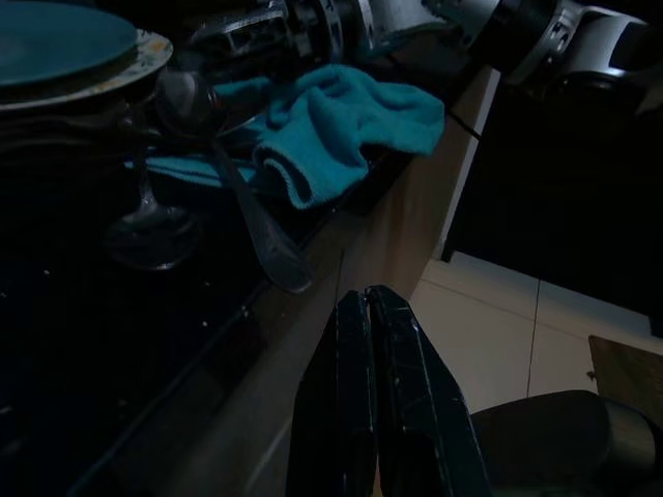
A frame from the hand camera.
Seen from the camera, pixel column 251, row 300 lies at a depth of 18 centimetres.
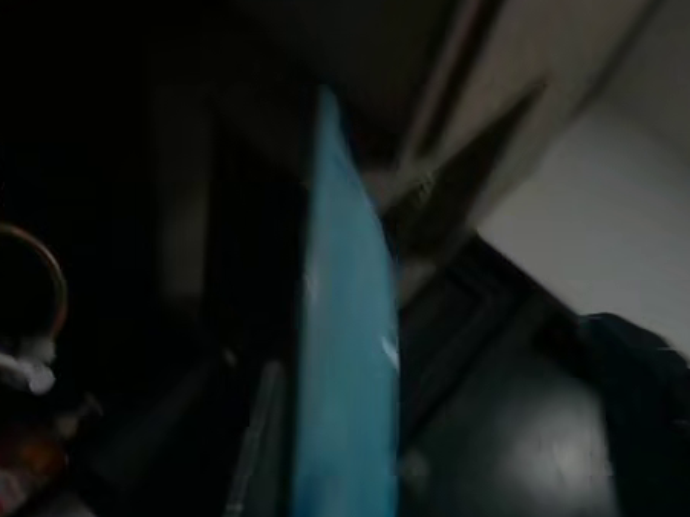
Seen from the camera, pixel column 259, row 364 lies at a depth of 8 centimetres.
